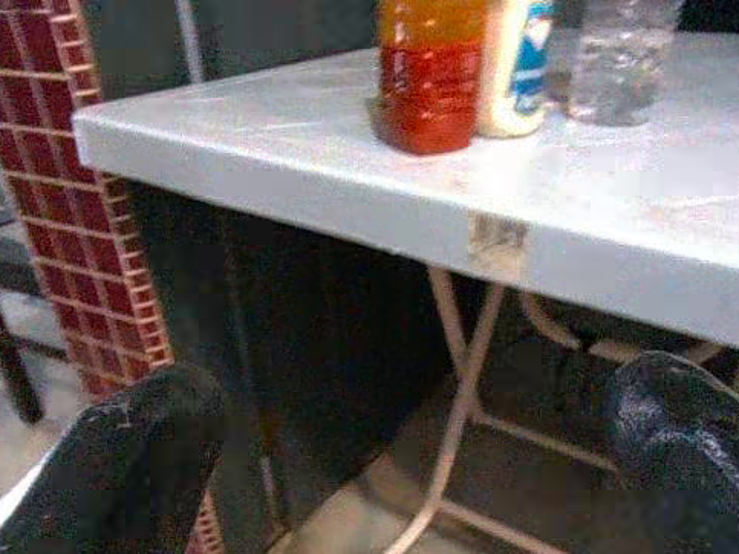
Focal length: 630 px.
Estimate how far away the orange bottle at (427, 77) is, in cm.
38.3
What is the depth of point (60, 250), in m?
0.647
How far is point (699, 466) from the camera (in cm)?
7.4
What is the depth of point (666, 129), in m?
0.443
